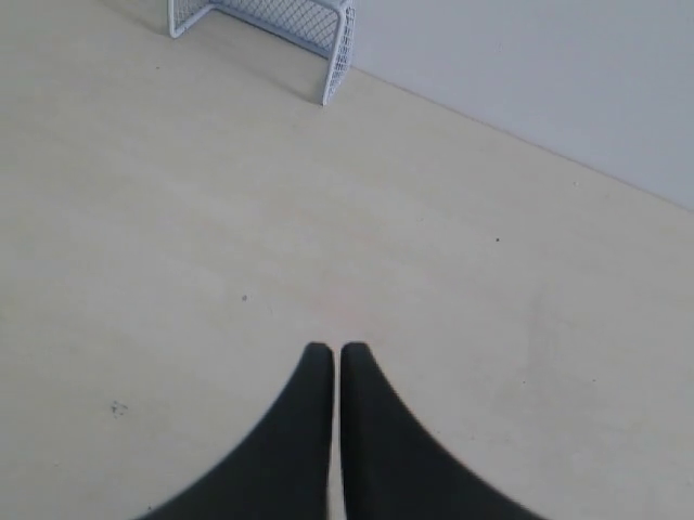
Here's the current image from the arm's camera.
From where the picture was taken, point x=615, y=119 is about 583mm away.
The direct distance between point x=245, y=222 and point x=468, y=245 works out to 222mm.
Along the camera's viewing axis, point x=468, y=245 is 538mm out.
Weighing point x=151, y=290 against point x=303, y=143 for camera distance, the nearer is point x=151, y=290.
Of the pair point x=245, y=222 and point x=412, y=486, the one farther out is point x=245, y=222.
